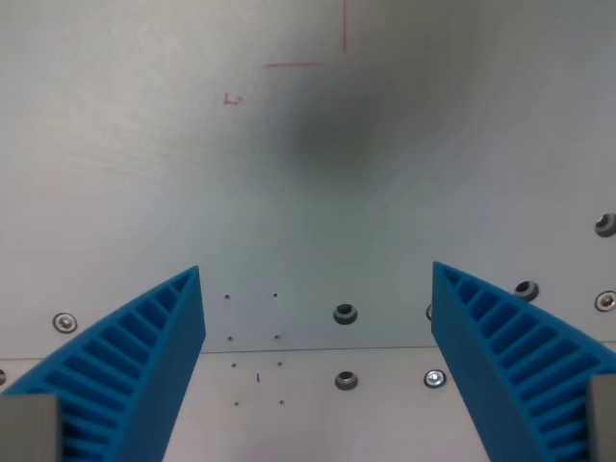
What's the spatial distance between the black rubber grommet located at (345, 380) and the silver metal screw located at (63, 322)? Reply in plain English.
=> From the black rubber grommet located at (345, 380) to the silver metal screw located at (63, 322) it is 22.1 centimeters.
